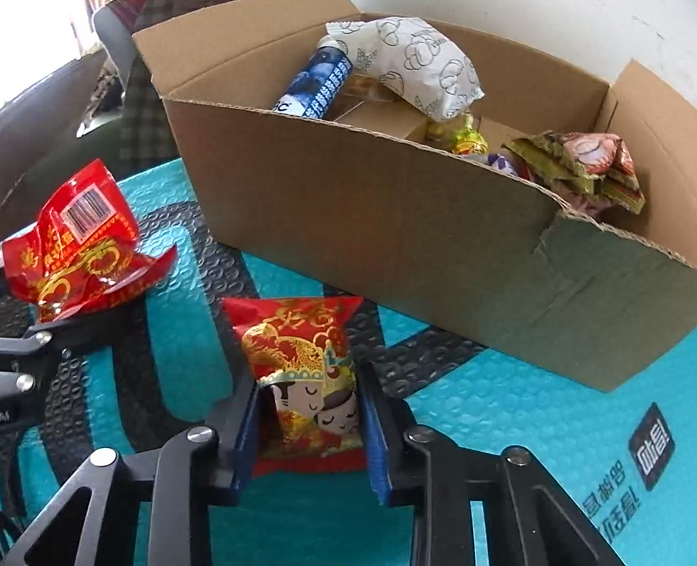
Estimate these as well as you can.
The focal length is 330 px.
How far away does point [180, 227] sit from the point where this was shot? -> ~0.174 meters
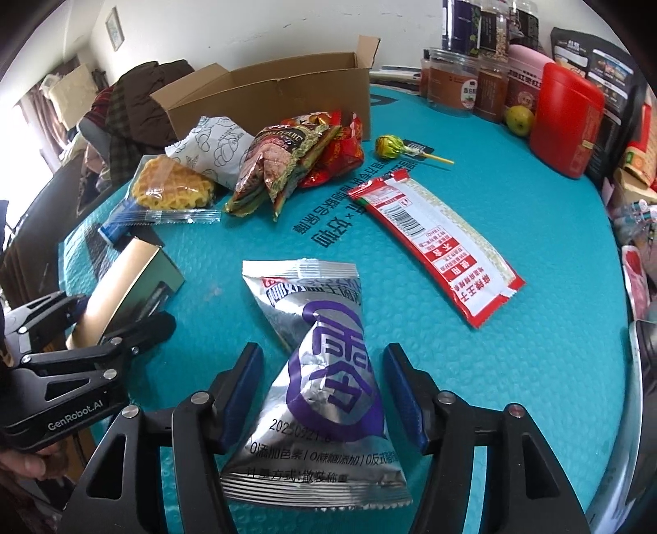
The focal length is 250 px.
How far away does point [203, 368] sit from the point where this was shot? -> ~0.126 meters
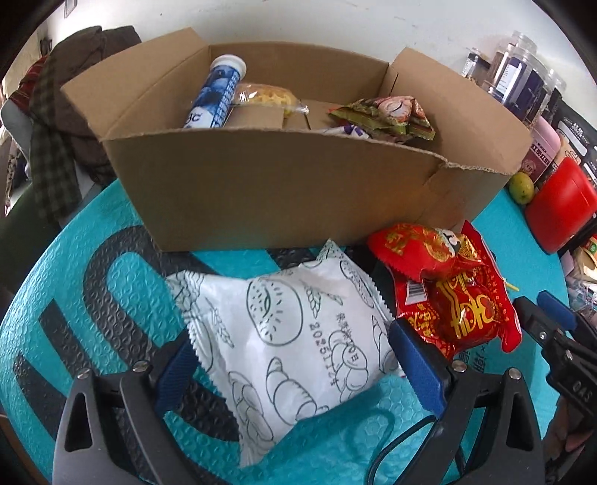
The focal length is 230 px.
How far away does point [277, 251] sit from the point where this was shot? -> ~0.140 meters
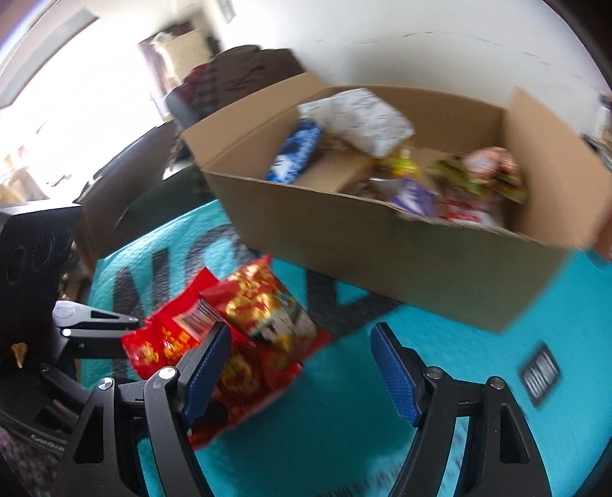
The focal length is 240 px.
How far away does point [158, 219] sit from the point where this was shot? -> ~0.777 meters
